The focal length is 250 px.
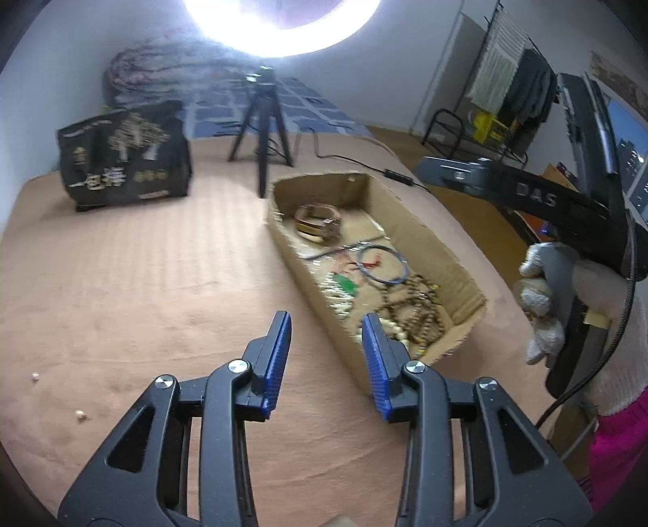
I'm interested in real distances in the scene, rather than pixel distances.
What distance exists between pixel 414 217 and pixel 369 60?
1679 mm

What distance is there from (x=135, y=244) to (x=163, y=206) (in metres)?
0.080

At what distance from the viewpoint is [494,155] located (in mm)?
2290

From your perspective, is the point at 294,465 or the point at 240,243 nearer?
the point at 294,465

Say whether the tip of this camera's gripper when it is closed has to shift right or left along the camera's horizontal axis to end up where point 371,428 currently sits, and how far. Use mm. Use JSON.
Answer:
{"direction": "right", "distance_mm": 43}

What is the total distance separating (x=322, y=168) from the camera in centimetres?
47.1

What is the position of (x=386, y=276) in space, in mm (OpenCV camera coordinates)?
(79, 26, 309)

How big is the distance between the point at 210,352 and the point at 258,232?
0.167 metres

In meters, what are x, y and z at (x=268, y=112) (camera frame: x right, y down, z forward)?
(-0.084, -0.211, 0.320)

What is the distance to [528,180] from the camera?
0.284 feet

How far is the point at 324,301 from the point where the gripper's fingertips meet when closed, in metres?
0.081

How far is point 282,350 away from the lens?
92mm

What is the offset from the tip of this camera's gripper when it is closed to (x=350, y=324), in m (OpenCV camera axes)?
(0.027, 0.037, 0.121)

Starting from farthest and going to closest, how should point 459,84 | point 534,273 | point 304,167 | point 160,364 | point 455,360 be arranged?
point 459,84, point 304,167, point 455,360, point 160,364, point 534,273

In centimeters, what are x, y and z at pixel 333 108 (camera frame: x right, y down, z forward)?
(3.3, -57.6, 85.7)

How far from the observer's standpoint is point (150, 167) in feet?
0.904

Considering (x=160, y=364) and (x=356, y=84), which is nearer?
(x=160, y=364)

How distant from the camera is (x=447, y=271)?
285mm

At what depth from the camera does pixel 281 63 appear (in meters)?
1.179

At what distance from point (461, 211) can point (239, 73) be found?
1.303 m

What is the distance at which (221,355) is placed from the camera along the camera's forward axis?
0.204 m

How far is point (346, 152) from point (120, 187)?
470 millimetres

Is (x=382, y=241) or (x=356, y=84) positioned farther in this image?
(x=356, y=84)

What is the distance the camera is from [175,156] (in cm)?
28.3

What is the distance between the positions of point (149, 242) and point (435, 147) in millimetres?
2022

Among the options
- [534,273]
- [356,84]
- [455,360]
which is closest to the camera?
[534,273]

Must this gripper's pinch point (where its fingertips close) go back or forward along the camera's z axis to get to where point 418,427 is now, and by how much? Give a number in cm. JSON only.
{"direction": "back", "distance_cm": 8.0}
